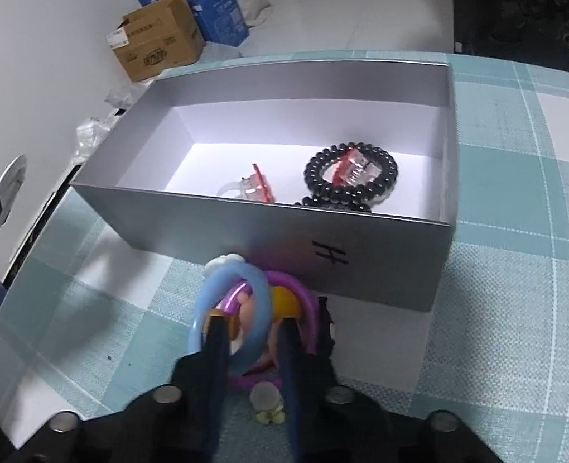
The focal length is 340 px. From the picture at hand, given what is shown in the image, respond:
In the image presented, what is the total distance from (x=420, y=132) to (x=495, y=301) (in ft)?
0.316

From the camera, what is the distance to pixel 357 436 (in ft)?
0.207

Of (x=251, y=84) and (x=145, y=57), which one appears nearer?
(x=251, y=84)

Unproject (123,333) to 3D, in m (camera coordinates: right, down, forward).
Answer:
(-0.088, 0.056, 0.169)

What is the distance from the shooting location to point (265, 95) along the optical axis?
0.191 metres

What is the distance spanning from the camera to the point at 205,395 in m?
0.077

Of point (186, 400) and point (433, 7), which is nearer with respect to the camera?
point (186, 400)

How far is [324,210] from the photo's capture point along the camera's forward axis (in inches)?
4.13

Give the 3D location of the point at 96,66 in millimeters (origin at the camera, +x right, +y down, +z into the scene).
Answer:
(-634, -576, 958)

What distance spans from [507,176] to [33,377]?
31.3 centimetres

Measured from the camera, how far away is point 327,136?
0.201m

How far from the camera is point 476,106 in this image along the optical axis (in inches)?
7.91

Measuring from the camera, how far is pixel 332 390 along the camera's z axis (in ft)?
0.259

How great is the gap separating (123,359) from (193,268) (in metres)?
0.064

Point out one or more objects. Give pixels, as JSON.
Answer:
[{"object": "light blue plastic ring", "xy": [230, 303]}]

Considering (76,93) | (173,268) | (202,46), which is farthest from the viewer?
(202,46)

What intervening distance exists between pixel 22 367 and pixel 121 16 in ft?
4.202

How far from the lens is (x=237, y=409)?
13.4 centimetres
